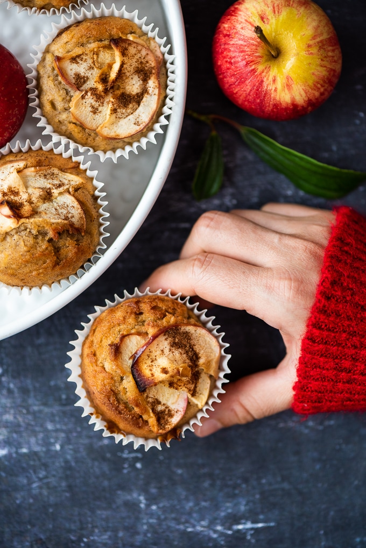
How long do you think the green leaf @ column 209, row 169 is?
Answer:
Around 3.5cm
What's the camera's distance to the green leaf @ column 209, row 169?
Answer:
Around 33.3cm
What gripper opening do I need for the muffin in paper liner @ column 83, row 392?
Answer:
Around 7.3cm
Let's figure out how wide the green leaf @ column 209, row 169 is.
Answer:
Around 1.4cm
